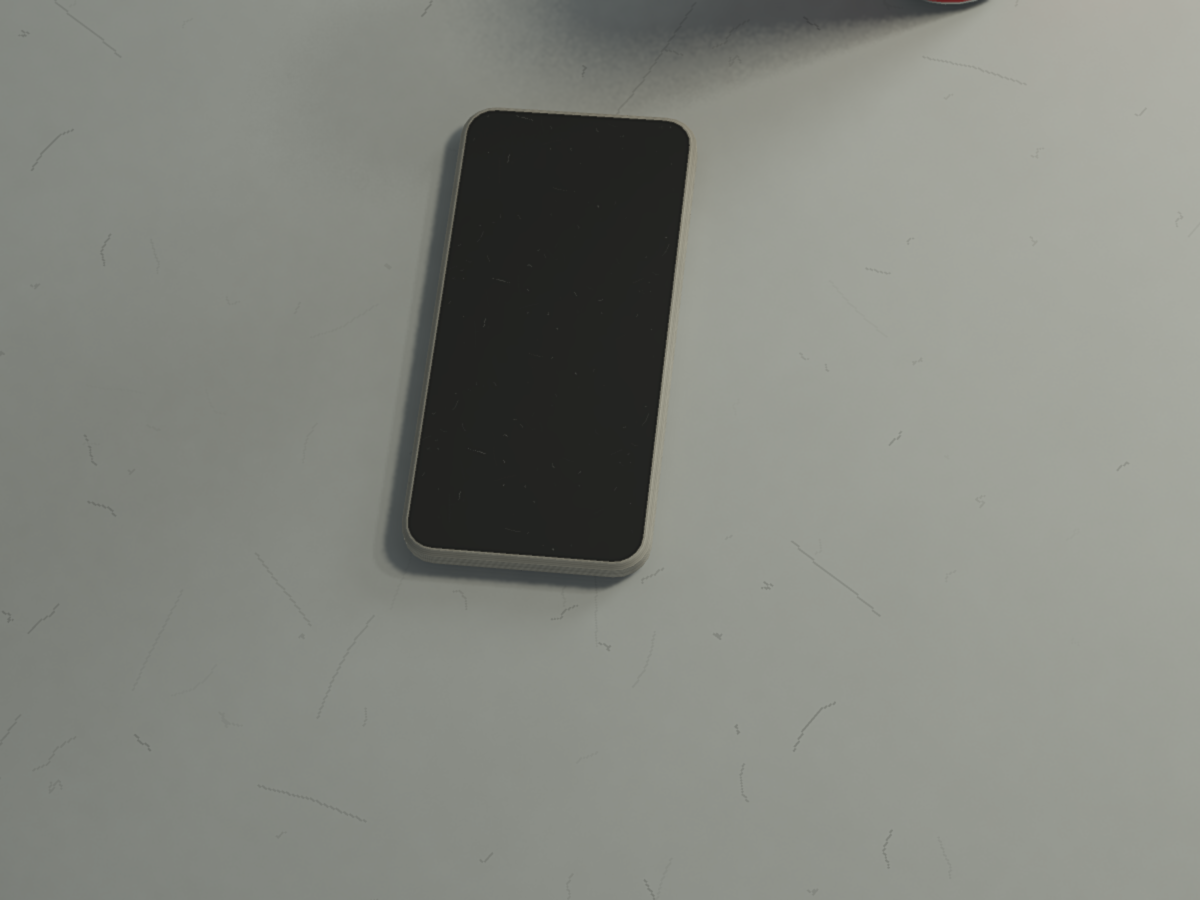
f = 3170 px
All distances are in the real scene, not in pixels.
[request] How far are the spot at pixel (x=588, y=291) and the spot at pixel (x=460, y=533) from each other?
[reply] Around 8.4 cm
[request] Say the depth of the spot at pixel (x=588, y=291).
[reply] Around 92.8 cm
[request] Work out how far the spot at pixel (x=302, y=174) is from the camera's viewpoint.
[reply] Around 96.2 cm
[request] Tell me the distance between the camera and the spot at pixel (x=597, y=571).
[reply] Around 89.4 cm
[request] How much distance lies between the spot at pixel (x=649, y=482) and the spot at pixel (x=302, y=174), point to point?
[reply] Around 15.2 cm
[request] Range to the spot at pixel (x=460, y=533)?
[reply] Around 89.9 cm
